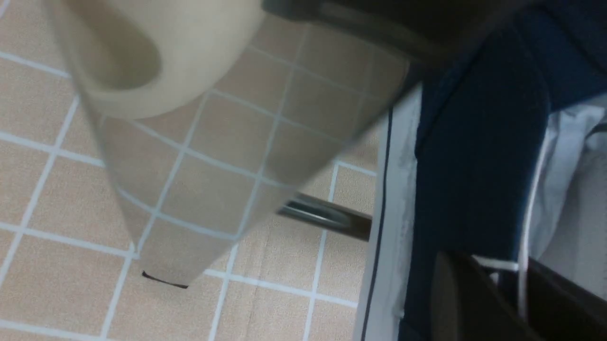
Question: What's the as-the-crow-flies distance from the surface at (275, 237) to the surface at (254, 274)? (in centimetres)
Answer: It comes to 2.3 cm.

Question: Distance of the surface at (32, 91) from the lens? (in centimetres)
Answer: Maybe 20.9 cm.

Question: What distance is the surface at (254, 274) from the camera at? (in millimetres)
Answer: 224 mm or so.

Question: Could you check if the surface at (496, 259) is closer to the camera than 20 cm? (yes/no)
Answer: Yes

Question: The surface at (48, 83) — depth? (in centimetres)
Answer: The camera is 21.3 cm from the surface at (48, 83).

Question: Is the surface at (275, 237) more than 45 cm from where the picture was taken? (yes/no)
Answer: No

